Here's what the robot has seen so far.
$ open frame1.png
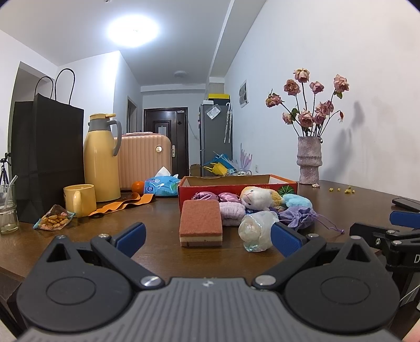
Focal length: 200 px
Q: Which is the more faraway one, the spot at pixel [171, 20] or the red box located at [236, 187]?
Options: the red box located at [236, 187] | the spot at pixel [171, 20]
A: the spot at pixel [171, 20]
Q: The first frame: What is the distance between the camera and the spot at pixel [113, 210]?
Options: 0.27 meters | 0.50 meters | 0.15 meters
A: 0.50 meters
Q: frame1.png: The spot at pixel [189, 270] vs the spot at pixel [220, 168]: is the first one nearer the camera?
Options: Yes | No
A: Yes
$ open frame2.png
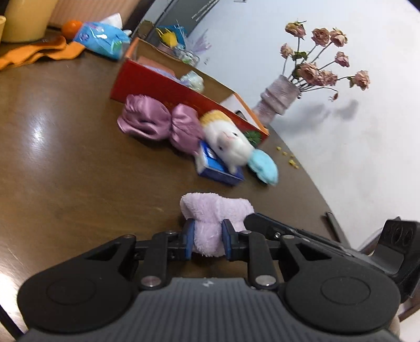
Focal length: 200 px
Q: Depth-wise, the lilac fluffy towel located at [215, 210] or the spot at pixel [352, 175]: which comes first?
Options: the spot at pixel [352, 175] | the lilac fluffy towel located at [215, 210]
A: the lilac fluffy towel located at [215, 210]
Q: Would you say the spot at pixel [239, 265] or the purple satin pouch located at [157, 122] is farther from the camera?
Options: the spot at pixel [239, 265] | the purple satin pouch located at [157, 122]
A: the purple satin pouch located at [157, 122]
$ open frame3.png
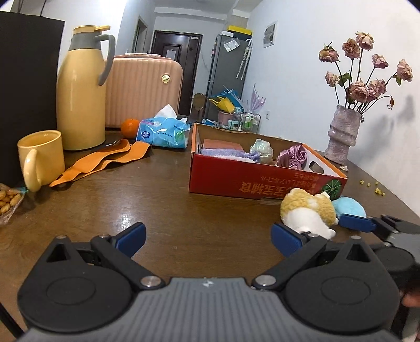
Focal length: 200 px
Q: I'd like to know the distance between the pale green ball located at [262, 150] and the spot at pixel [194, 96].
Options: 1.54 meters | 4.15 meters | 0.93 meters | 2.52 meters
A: 4.15 meters
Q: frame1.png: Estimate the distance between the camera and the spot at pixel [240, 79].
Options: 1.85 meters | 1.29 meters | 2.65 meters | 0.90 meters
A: 2.65 meters
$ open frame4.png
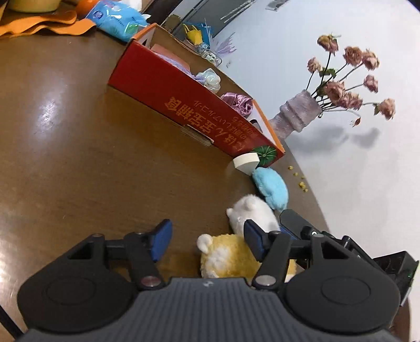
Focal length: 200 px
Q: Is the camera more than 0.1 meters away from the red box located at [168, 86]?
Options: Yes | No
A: Yes
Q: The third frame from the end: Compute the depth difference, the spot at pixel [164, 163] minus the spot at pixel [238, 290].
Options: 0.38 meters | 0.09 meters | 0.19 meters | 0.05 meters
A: 0.19 meters
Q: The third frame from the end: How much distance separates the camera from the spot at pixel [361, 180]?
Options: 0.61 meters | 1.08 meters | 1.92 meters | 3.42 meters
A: 0.61 meters
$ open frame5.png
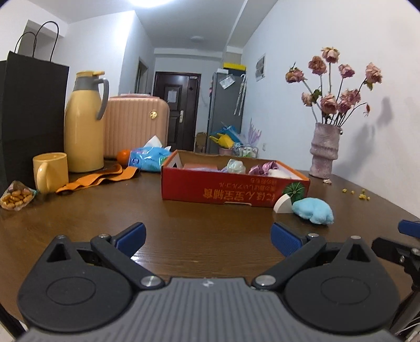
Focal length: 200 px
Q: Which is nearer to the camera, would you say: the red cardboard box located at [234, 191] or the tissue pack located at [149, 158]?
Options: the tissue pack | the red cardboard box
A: the red cardboard box
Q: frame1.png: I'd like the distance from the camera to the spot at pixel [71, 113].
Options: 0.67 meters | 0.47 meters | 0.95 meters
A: 0.47 meters
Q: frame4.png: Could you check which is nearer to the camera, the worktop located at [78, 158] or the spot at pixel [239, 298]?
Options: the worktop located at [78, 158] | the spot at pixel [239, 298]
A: the spot at pixel [239, 298]
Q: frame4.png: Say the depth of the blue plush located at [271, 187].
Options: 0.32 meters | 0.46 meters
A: 0.32 meters
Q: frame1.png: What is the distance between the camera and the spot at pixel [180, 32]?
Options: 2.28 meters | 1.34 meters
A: 2.28 meters
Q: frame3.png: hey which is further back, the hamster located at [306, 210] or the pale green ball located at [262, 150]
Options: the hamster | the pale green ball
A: the pale green ball
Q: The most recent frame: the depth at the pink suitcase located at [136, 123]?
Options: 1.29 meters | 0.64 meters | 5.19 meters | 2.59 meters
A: 0.64 meters
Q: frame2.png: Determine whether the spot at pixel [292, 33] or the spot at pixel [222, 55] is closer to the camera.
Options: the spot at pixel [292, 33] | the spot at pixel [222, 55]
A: the spot at pixel [292, 33]
